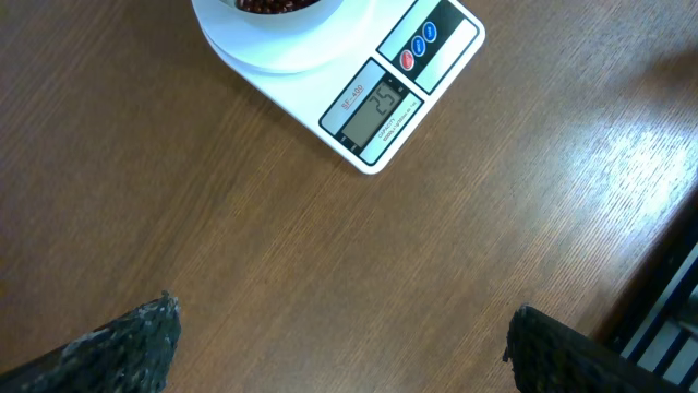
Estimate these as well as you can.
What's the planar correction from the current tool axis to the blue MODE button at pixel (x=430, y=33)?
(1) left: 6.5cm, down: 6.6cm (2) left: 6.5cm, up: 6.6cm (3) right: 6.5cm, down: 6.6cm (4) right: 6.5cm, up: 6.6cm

4

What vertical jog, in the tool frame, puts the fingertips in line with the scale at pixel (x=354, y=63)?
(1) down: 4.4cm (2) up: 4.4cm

2

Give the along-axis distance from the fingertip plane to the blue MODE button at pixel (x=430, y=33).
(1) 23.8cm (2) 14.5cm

1

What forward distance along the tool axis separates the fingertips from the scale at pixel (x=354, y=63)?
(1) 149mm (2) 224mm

2

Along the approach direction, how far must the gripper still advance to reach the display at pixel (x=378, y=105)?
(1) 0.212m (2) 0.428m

1

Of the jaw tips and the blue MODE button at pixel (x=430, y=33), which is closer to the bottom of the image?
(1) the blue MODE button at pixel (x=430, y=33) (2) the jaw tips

2

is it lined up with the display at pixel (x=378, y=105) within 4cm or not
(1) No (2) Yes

2

